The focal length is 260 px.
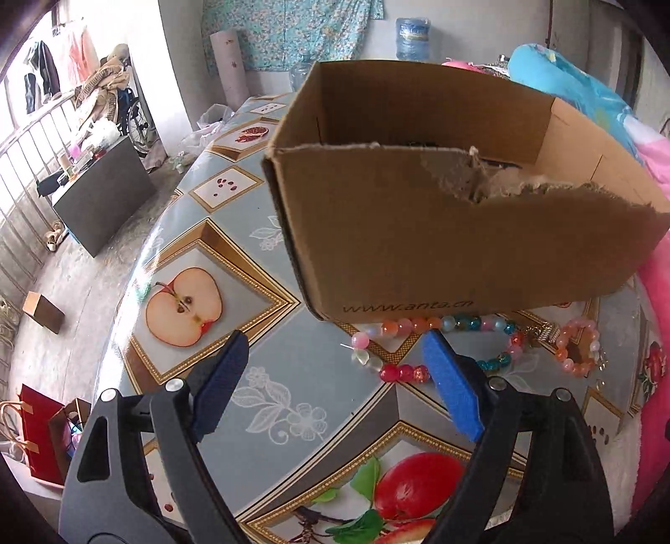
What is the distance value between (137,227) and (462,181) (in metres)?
1.42

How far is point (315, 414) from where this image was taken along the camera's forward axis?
0.12 meters

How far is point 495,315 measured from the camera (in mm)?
149

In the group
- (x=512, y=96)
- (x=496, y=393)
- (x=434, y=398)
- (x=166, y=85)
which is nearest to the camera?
(x=496, y=393)

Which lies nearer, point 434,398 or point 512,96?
point 434,398

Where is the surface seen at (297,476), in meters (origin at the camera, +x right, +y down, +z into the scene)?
(-0.021, 0.112, 0.101)

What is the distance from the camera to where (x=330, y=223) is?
0.09 m

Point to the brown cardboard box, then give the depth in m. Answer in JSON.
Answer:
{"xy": [440, 234], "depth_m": 0.089}

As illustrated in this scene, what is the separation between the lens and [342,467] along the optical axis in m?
0.10

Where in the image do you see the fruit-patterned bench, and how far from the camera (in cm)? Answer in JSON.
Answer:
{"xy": [251, 234], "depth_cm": 20.6}

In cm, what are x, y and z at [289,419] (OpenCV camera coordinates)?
(-2.6, 8.5, 12.2)

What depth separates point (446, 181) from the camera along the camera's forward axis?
0.07 m

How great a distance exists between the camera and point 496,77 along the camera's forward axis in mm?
185

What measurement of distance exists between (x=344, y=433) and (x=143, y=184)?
154.9 centimetres

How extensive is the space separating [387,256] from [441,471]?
119mm

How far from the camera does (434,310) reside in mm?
141

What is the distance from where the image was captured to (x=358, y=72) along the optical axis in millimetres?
206

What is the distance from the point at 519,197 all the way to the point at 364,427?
130 mm

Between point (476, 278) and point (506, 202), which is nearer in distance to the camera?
point (506, 202)
